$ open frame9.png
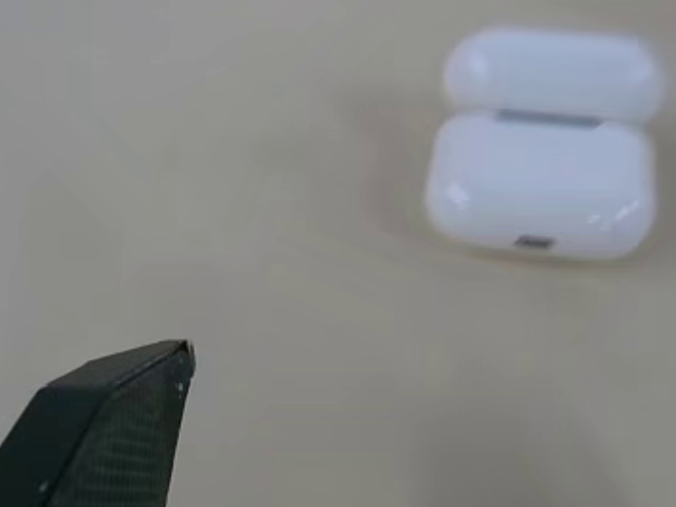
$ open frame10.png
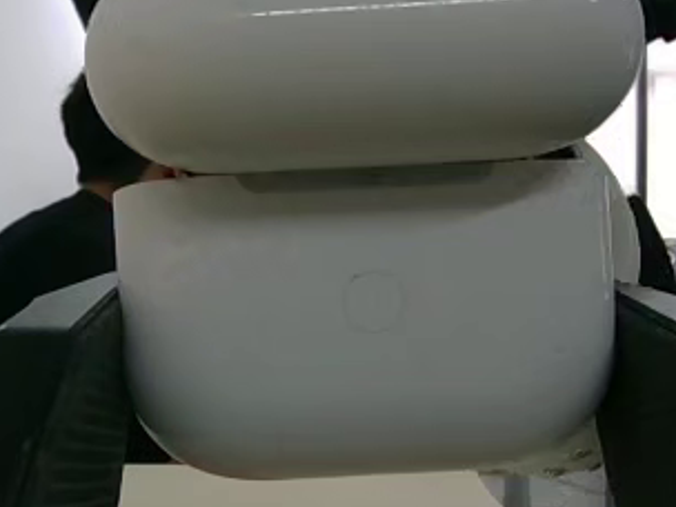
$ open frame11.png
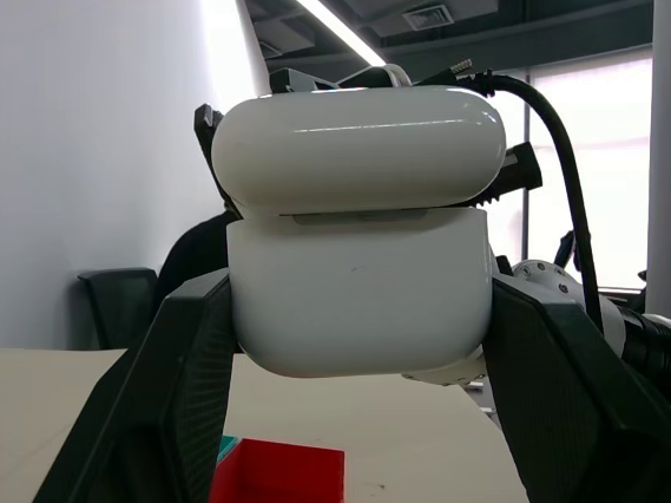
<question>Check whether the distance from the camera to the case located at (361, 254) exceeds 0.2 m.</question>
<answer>No.</answer>
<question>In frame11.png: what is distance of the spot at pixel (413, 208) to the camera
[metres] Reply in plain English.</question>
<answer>The picture puts the spot at pixel (413, 208) at a depth of 0.087 m.</answer>
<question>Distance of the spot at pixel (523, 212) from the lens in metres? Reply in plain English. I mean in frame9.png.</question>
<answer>The z-distance from the camera to the spot at pixel (523, 212) is 0.166 m.</answer>
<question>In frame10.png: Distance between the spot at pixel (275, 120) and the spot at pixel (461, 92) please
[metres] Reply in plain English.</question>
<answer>The segment joining the spot at pixel (275, 120) and the spot at pixel (461, 92) has a length of 0.017 m.</answer>
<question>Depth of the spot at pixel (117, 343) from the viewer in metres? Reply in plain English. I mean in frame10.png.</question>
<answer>The range from the camera to the spot at pixel (117, 343) is 0.088 m.</answer>
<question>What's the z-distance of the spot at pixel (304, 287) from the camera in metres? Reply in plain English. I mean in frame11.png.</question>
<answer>The distance from the camera to the spot at pixel (304, 287) is 0.085 m.</answer>
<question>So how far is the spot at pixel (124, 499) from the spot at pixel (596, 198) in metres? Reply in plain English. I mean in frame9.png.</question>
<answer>The segment joining the spot at pixel (124, 499) and the spot at pixel (596, 198) has a length of 0.123 m.</answer>
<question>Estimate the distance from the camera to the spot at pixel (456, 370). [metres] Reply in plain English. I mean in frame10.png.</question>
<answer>The camera is separated from the spot at pixel (456, 370) by 0.086 m.</answer>
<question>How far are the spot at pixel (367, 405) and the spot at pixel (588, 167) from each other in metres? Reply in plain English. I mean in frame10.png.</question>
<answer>The segment joining the spot at pixel (367, 405) and the spot at pixel (588, 167) has a length of 0.033 m.</answer>
